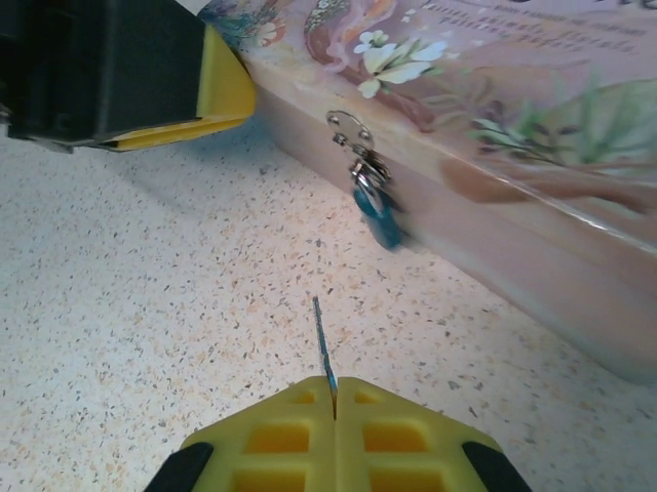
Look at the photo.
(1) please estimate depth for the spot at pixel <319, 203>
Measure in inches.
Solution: About 9.0 in
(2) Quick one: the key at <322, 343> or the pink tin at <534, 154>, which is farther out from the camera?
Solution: The key
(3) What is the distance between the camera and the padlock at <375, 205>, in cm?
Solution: About 16.6 cm
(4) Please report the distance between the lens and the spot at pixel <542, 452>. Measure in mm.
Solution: About 141 mm
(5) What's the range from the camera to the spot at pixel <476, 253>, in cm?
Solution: About 15.2 cm
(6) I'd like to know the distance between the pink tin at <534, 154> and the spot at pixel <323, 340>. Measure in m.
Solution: About 0.124 m
